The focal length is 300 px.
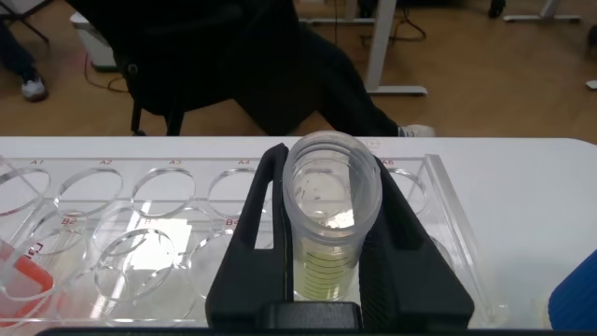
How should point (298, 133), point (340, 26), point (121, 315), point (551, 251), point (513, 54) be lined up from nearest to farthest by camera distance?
point (121, 315), point (551, 251), point (298, 133), point (513, 54), point (340, 26)

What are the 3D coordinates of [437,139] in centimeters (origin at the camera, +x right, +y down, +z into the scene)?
(12.6, -2.8, 27.0)

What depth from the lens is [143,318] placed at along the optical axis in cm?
16.6

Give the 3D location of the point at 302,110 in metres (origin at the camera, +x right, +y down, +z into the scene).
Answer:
(0.019, -0.176, 0.882)

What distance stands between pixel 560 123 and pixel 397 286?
1848mm

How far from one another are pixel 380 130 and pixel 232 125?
0.717m

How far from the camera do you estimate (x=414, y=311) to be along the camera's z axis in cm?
7.3

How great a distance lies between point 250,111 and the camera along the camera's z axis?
2.587 feet

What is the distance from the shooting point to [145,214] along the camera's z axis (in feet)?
0.686

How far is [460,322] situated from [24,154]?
34.0 centimetres

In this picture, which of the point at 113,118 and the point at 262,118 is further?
the point at 113,118

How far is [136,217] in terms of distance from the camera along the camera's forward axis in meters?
0.207

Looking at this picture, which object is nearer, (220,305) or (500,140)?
(220,305)

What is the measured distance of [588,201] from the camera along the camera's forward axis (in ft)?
0.733

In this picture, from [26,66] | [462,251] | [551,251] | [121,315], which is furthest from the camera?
[26,66]

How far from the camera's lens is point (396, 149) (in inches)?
10.17

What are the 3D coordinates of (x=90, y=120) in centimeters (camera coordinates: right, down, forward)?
(-101.5, -24.9, 148.3)

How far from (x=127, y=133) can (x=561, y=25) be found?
2956mm

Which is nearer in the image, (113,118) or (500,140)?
(500,140)

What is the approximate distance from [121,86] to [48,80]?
457mm

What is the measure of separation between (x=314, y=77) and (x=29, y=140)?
0.670 m

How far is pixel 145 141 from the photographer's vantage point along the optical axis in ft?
0.899

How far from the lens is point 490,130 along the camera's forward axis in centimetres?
139.9
